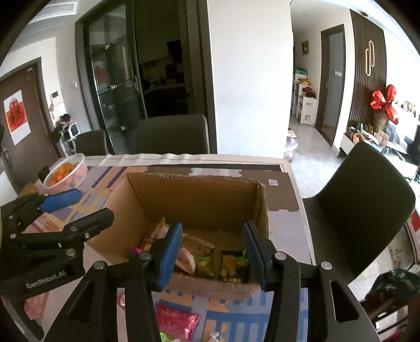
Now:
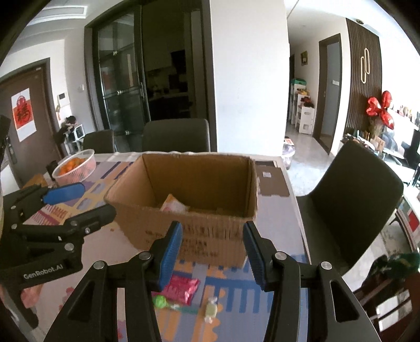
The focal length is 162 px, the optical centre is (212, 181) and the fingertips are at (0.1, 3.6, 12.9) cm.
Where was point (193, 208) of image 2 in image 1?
[191, 230]
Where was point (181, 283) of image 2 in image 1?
[180, 319]
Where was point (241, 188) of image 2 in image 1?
[247, 211]
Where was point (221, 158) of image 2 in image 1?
[223, 181]
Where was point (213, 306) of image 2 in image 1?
[214, 340]
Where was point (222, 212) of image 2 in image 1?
[225, 234]
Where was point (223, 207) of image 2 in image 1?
[225, 229]
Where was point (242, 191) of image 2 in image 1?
[249, 214]
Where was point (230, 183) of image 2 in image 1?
[233, 206]
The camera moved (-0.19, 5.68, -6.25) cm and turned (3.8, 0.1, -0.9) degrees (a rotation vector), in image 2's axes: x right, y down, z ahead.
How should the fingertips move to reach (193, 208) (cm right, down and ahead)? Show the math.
Match in image 1: (191, 230)
Lens distortion: small
Without the rotation = (191, 230) rotated by (-3.8, -0.1, 0.9) degrees = (189, 242)
Disparity in y = 242 − 208 = 34 px
Pixels from centre = 242 − 181 = 61 px
Depth = (focal length × move down − pixels from centre × move ahead) / disparity = (162 × 5.68 − 61 × (-6.25)) / 34 = (920.16 − (-381.25)) / 34 = 1301.41 / 34 = 38.3 cm
Right of the camera ≈ -4.4 cm
Down from the camera ≈ 6.6 cm
From the fingertips = (right, down, depth) − fingertips = (-4.4, 6.6, 38.3) − (0.1, 3.6, 12.9) = (-4.5, 3.0, 25.4) cm
Would closing now pinch that exact spot? no
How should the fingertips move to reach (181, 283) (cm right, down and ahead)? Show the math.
Match in image 1: (180, 319)
Lens distortion: too large to triangulate
Estimated depth ≈ 23.2 cm
Right of the camera ≈ -5.3 cm
Down from the camera ≈ 17.3 cm
From the fingertips = (right, down, depth) − fingertips = (-5.3, 17.3, 23.2) − (0.1, 3.6, 12.9) = (-5.4, 13.7, 10.3) cm
Would closing now pinch that exact spot? no
